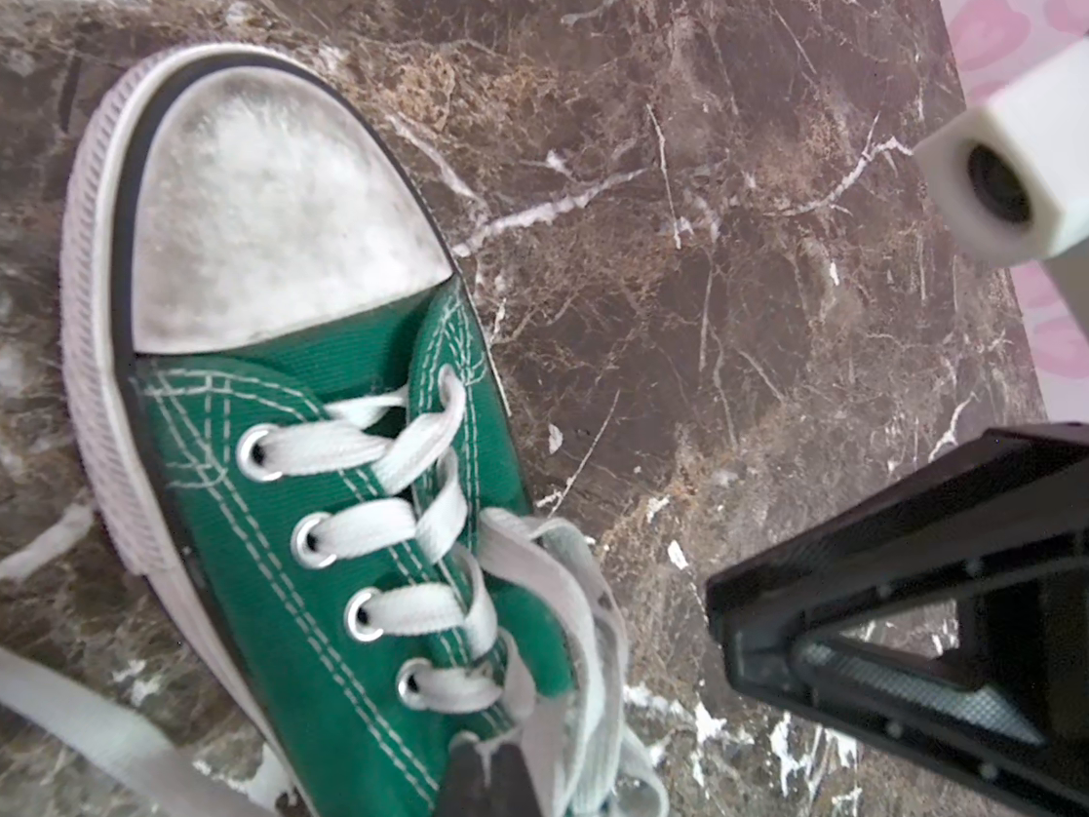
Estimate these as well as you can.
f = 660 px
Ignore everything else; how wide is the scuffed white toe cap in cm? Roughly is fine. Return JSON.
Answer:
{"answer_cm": 5}
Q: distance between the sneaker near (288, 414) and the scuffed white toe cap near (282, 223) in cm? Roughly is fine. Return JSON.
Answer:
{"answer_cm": 3}
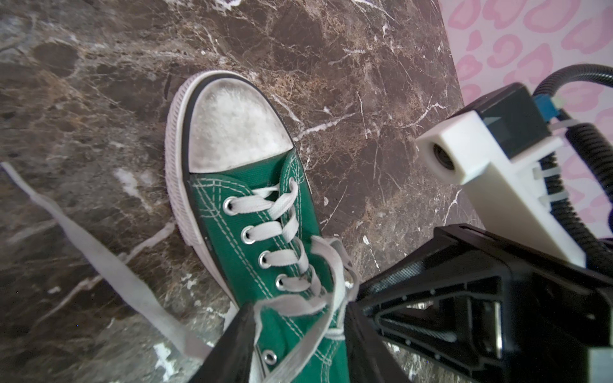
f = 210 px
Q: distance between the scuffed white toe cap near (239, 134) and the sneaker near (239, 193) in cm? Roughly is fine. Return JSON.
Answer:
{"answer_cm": 3}
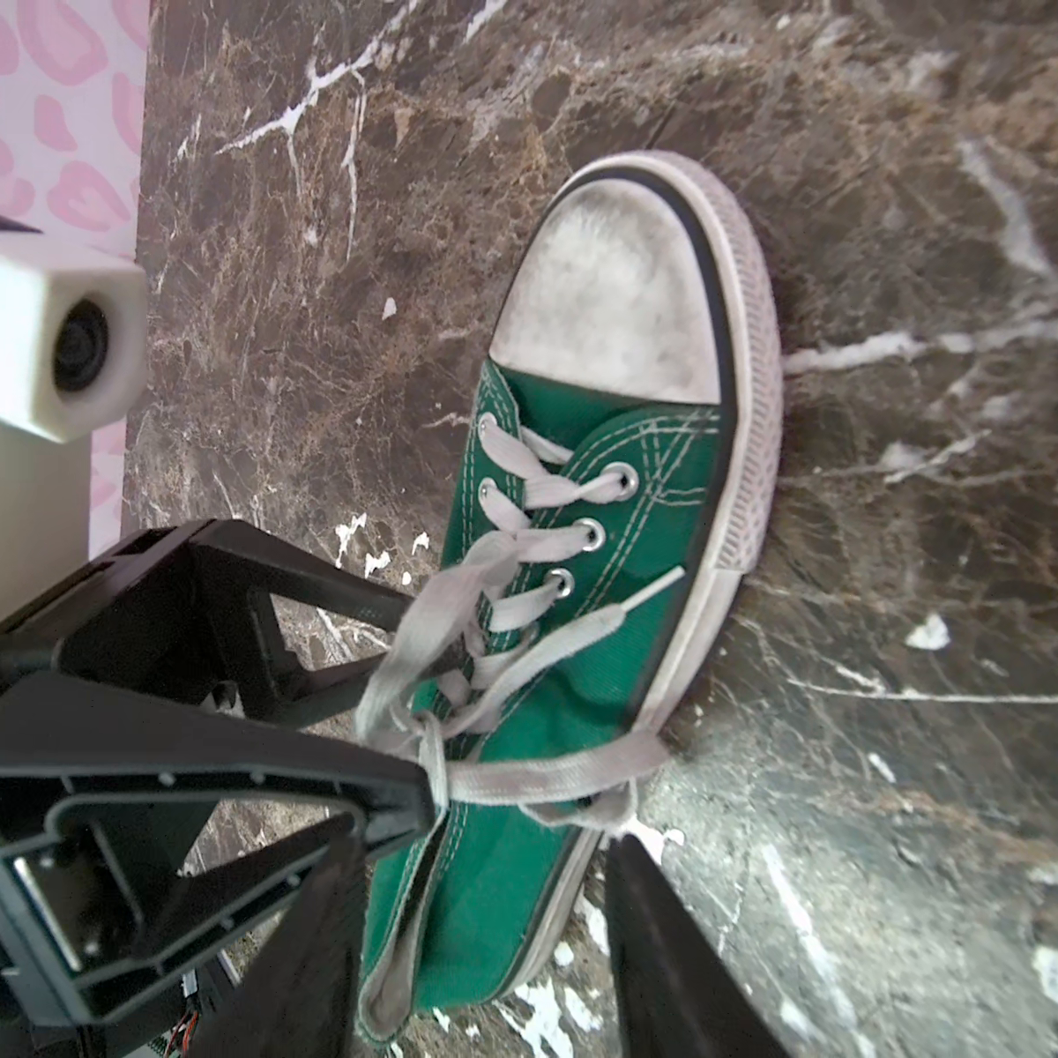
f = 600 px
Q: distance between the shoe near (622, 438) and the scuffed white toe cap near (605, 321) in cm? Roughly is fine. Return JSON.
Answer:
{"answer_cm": 3}
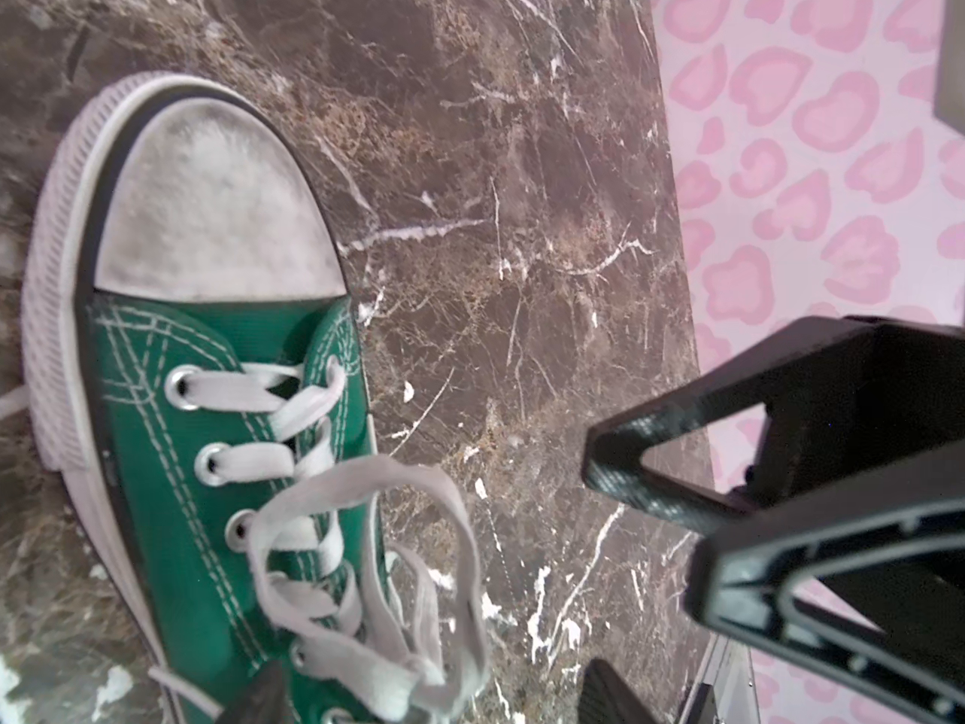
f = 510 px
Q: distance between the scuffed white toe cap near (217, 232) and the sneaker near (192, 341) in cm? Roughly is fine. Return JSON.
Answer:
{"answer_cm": 3}
